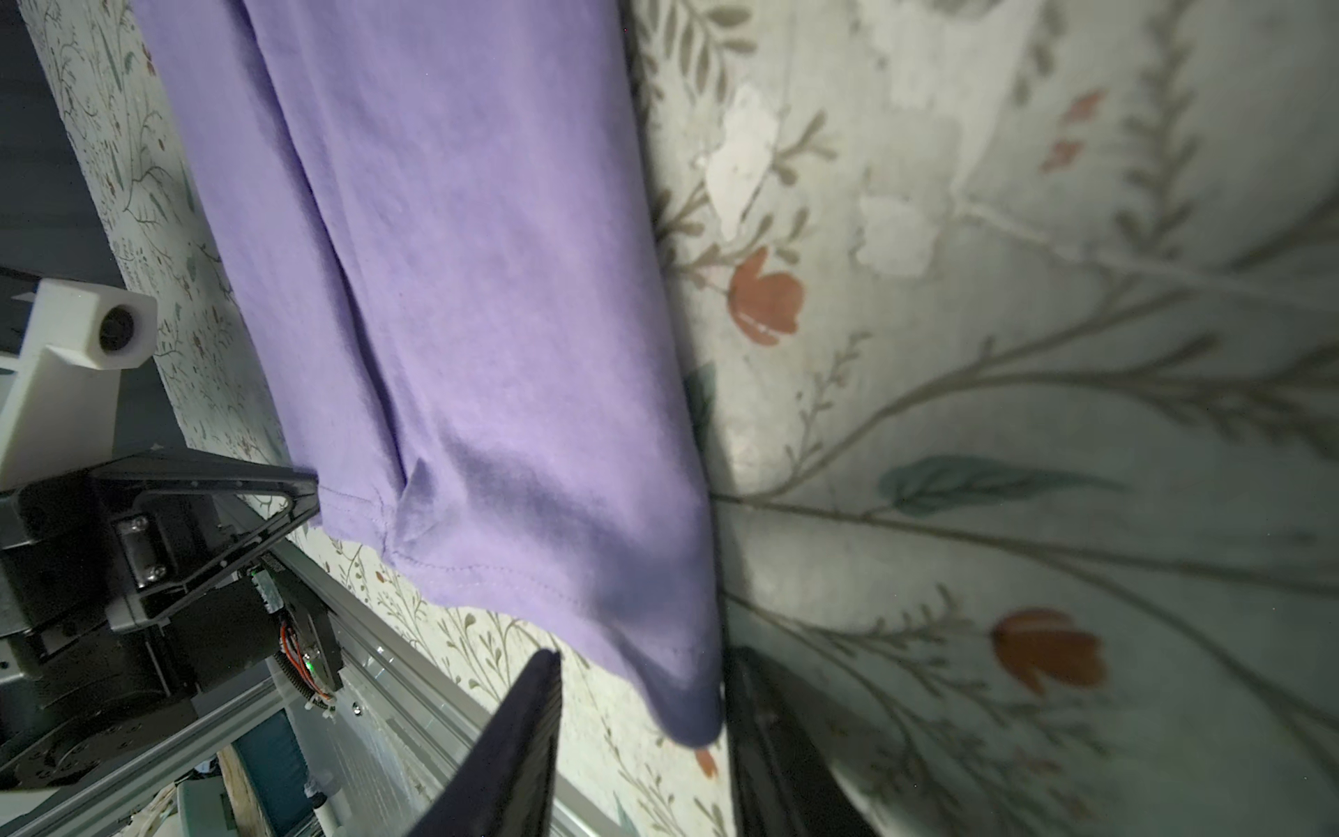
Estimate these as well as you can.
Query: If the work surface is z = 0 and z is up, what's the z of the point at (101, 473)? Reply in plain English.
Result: Measured up from the work surface, the point at (101, 473) is at 67 millimetres.
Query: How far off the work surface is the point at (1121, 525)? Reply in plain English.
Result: Measured up from the work surface, the point at (1121, 525) is at 0 millimetres.
